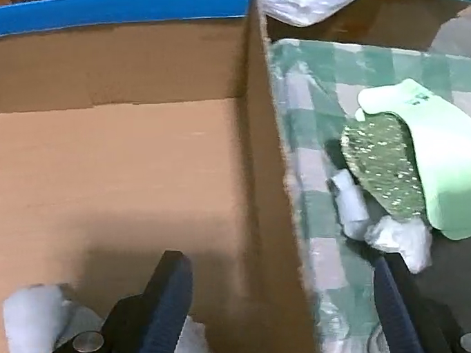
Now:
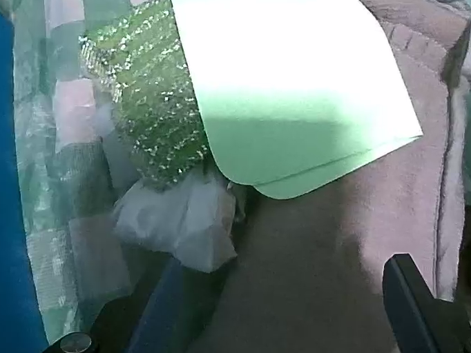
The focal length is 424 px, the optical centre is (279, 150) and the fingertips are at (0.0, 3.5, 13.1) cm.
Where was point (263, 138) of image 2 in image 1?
[452, 204]
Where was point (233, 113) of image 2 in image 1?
[438, 188]
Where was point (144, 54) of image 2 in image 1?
[382, 147]
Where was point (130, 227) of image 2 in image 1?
[387, 240]
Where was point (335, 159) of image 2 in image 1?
out of view
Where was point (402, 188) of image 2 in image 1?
out of view
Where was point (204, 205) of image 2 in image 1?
[419, 235]
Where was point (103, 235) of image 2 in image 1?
[333, 250]
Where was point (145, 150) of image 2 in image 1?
[390, 200]
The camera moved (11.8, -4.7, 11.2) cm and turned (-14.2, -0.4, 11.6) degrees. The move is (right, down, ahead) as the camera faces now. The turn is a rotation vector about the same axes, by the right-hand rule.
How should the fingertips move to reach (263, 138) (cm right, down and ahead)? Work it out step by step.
Match in image 1: (452, 204)
Lens distortion: too large to triangulate
Depth by eye ≈ 14.5 cm
Right of the camera = (x − centre x) × depth ÷ focal length = (263 − 279) × 14.5 ÷ 424 = -0.5 cm
Down from the camera = (y − centre y) × depth ÷ focal length = (138 − 150) × 14.5 ÷ 424 = -0.4 cm
Offset = (right, down, depth) − fingertips = (-0.5, -0.4, 14.5) − (0.0, 3.5, 13.1) = (-0.5, -3.9, 1.4) cm
Would the fingertips close on that exact spot? no
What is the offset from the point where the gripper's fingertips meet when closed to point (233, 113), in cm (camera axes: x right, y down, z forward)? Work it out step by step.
Match in image 1: (438, 188)
Lens distortion: too large to triangulate
Depth by eye ≈ 14.4 cm
Right of the camera = (x − centre x) × depth ÷ focal length = (233 − 279) × 14.4 ÷ 424 = -1.6 cm
Down from the camera = (y − centre y) × depth ÷ focal length = (113 − 150) × 14.4 ÷ 424 = -1.3 cm
Offset = (right, down, depth) − fingertips = (-1.6, -1.3, 14.4) − (0.0, 3.5, 13.1) = (-1.6, -4.8, 1.3) cm
Would the fingertips close on that exact spot? no
